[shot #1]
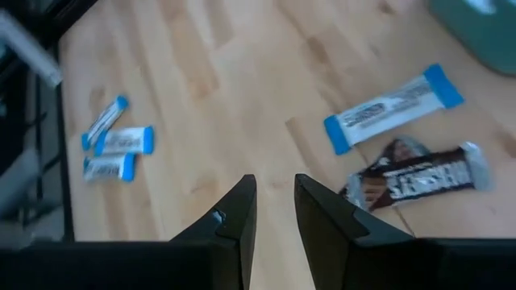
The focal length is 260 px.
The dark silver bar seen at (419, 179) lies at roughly 174 mm from the camera.
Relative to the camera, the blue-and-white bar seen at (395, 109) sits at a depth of 196 mm.
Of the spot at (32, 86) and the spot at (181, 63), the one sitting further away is the spot at (32, 86).
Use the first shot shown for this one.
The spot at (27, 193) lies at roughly 739 mm from the camera.
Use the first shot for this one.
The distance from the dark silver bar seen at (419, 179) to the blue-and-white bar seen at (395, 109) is 54 mm.
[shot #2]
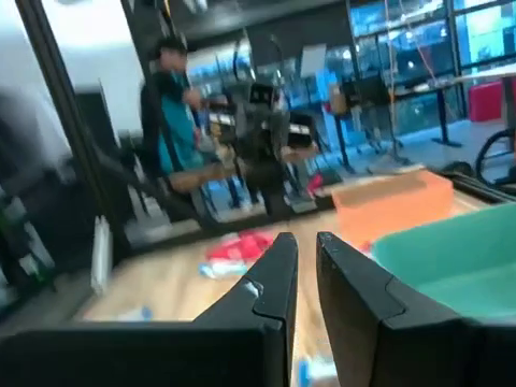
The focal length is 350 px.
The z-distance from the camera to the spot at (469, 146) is 3709 mm.
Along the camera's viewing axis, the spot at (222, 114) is 580 mm out.
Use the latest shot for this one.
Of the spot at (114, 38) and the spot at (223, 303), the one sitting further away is the spot at (114, 38).
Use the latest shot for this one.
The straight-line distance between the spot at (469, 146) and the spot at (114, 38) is 3650 mm.
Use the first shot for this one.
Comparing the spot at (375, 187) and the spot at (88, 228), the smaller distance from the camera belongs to the spot at (375, 187).
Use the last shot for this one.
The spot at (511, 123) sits 3071 mm from the camera.
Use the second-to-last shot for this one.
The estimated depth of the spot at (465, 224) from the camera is 170 mm.
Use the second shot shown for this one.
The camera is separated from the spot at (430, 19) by 4095 mm.
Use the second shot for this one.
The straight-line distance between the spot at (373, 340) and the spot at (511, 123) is 3868 mm.
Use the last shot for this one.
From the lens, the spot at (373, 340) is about 64 mm away.
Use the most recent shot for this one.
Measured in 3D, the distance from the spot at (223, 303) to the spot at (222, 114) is 538 mm.
